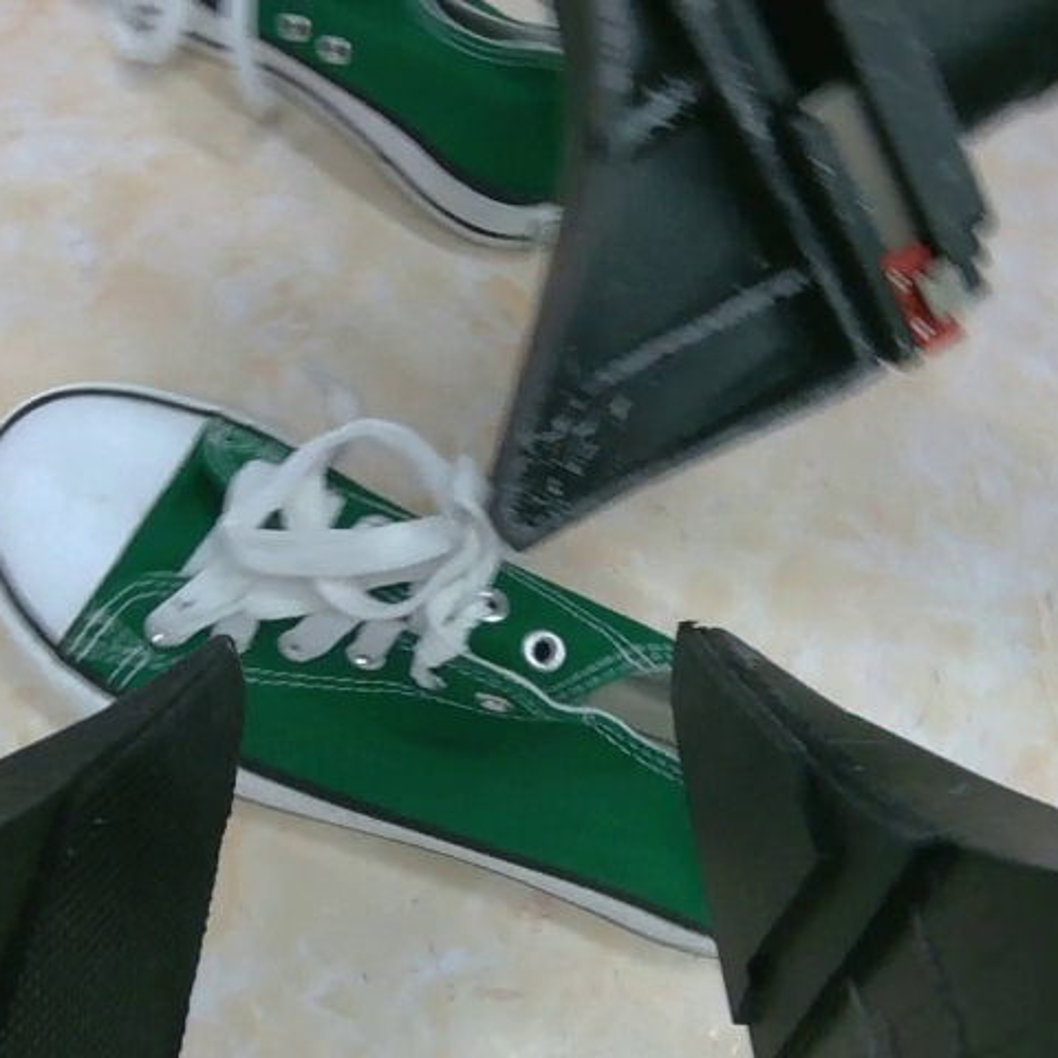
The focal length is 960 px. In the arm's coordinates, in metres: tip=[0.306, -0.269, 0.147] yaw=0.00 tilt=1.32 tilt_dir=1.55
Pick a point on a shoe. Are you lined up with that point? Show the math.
Shoe: pixel (457, 695)
Spot straight below the gripper: (440, 777)
Error right in the image: about 0.004 m
Error up in the image: about 0.017 m
Image right, in the arm's axes = (cos(yaw), sin(yaw)) = (cos(0.00), sin(0.00)) = (1.000, 0.000)
Image up, in the arm's axes = (-sin(yaw), cos(yaw)) = (0.000, 1.000)
Move = error right * image right + error up * image up = 0.004 * (1.000, 0.000) + 0.017 * (0.000, 1.000) = (0.004, 0.017) m
Target = tip + move = (0.306, -0.269) + (0.004, 0.017) = (0.310, -0.252) m
Distance to move = sqrt(0.004^2 + 0.017^2) = 0.017 m
Lined up (within 0.02 m)? 0.017 < 0.02, so yes
